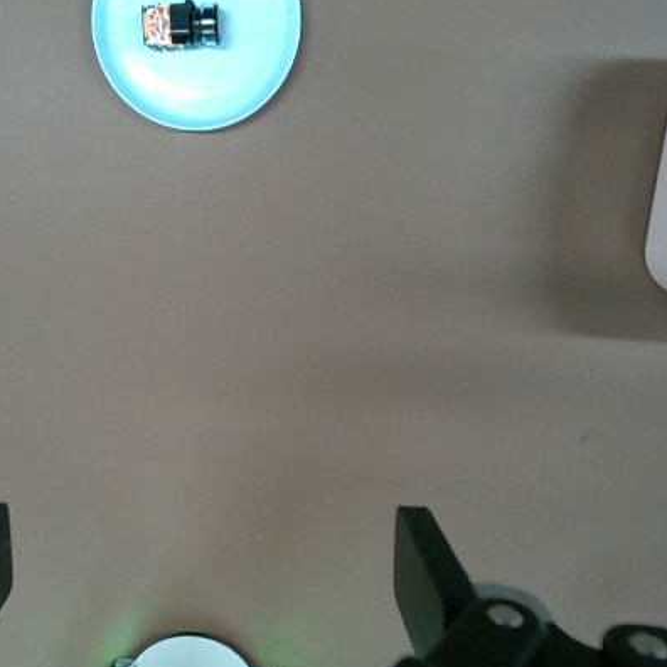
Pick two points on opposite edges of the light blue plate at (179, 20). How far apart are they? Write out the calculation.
Actual span ≈ 18.4 cm
Opposite edges: (91, 20), (300, 20)
Span in the image = 300 - 91 = 209 px
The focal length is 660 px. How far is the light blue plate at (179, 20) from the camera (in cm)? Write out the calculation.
Distance = focal length * actual span / span in the image = 660 * 18.4 / 209 = 58.1 cm
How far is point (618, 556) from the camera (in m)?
0.68
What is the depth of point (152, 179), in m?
0.62
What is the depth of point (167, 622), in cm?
71.5
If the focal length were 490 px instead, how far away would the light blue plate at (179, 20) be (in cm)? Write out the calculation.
Distance = focal length * actual span / span in the image = 490 * 18.4 / 209 = 43.1 cm
